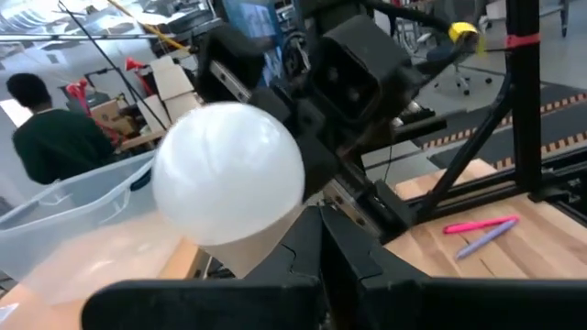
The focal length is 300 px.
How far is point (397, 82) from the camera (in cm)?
18.5
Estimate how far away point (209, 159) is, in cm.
13.2
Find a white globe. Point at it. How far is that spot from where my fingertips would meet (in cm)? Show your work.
Where the fingertips would meet: pixel (323, 220), depth ≈ 11.0 cm
White globe: pixel (229, 175), depth ≈ 13.1 cm
Ahead = object depth − fingertip depth = 13.1 − 11.0 = 2.1 cm
Right of the fingertips ≈ -3.9 cm
Down from the fingertips ≈ -1.6 cm
Distance = √(ahead² + right² + down²) = √(2.1² + (-3.9)² + (-1.6)²) = 4.7 cm
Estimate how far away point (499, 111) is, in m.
0.567
